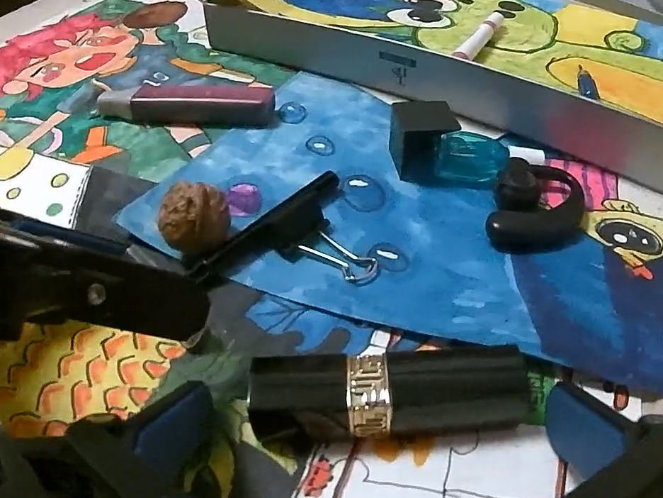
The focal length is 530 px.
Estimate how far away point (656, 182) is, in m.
0.250
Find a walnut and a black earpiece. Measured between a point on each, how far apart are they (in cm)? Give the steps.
Walnut: pixel (194, 223), depth ~ 19.8 cm
Black earpiece: pixel (520, 225), depth ~ 21.2 cm
Gap in the image plane ~ 13.1 cm
Depth gap = 21.2 - 19.8 = 1.4 cm
Distance = sqrt(gap in the image plane**2 + depth gap**2) = sqrt(13.1**2 + 1.4**2) = 13.2 cm
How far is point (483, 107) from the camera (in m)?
0.279
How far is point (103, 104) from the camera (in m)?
0.274
